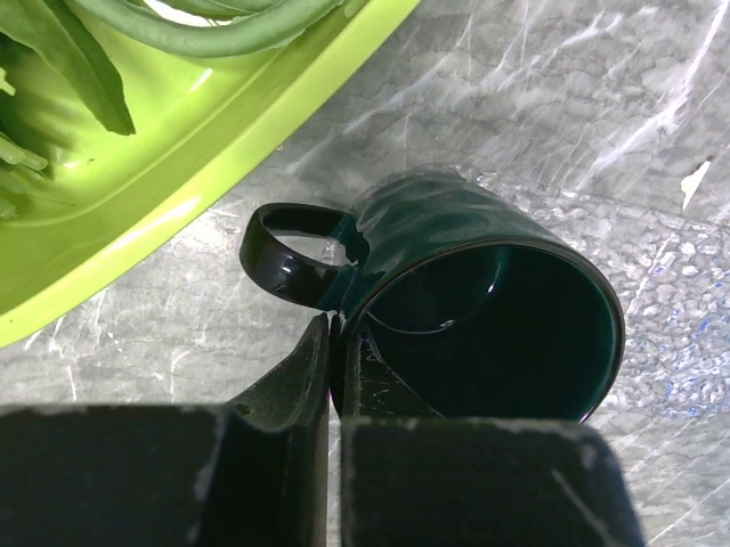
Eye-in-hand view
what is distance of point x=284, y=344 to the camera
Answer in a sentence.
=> The depth of point x=284, y=344 is 8.9 in.
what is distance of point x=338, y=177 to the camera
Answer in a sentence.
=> The depth of point x=338, y=177 is 7.7 in.
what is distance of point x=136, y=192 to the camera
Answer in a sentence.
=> The depth of point x=136, y=192 is 6.3 in.
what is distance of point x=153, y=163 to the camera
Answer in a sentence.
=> The depth of point x=153, y=163 is 6.7 in.
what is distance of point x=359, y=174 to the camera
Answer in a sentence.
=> The depth of point x=359, y=174 is 7.7 in.
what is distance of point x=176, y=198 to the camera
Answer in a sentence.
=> The depth of point x=176, y=198 is 4.4 in.
